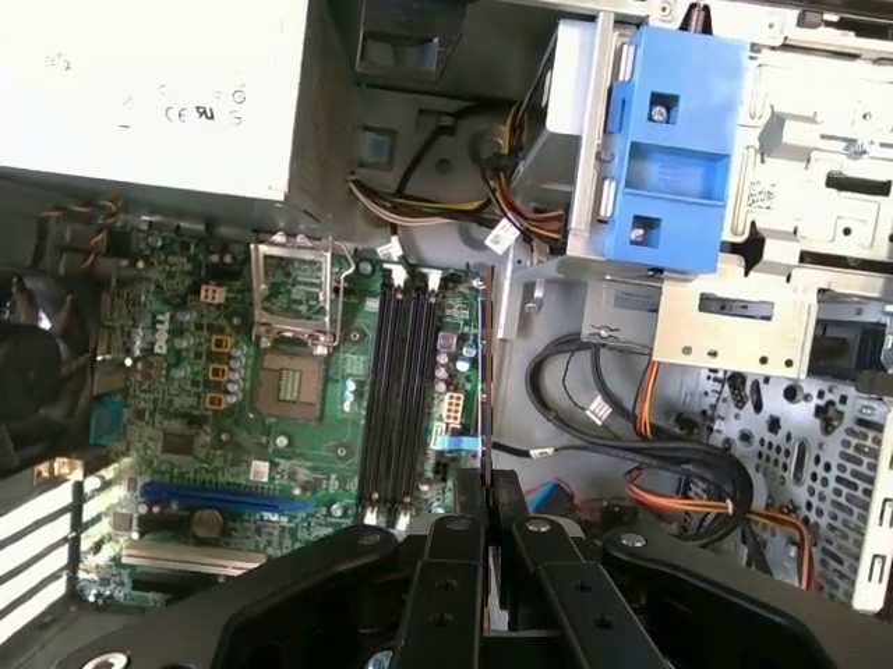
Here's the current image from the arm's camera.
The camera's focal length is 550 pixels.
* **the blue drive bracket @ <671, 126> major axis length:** 81 mm.
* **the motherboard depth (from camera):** 349 mm.
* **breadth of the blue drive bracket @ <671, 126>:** 45 mm.
